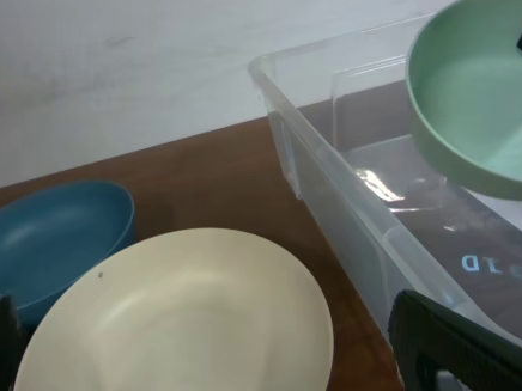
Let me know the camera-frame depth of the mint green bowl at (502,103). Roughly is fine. 23 centimetres.
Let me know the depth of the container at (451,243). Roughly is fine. 31 centimetres.
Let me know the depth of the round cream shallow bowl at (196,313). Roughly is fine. 31 centimetres.
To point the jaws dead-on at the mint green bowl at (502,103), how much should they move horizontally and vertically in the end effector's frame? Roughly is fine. Right: 17 centimetres, then up: 1 centimetre.
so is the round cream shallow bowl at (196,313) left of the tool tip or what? Yes.
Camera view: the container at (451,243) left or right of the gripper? Right.
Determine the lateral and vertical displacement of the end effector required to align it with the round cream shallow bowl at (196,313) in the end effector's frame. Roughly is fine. You'd move 1 centimetre left and 16 centimetres down.
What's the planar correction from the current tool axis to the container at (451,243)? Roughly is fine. Go 20 centimetres right and 12 centimetres down.
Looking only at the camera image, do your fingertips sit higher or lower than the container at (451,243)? In the camera image, the fingertips appear lower than the container at (451,243).
